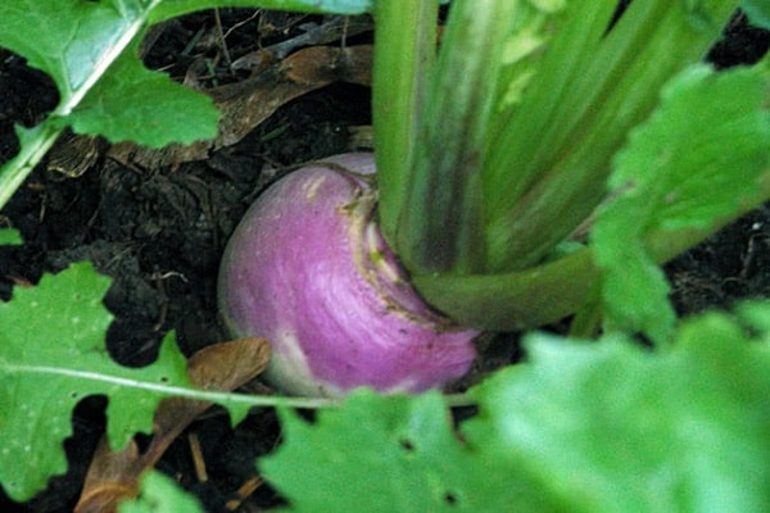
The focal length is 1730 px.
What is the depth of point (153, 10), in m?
0.51
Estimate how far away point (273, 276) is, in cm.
55.0
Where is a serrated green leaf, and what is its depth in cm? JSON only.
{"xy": [144, 108], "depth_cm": 50.5}
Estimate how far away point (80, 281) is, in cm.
50.3
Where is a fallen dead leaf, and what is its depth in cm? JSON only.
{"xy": [258, 101], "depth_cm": 61.3}
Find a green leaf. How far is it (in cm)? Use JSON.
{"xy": [679, 184], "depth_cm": 42.3}
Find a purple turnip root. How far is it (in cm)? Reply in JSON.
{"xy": [334, 290], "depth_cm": 54.1}
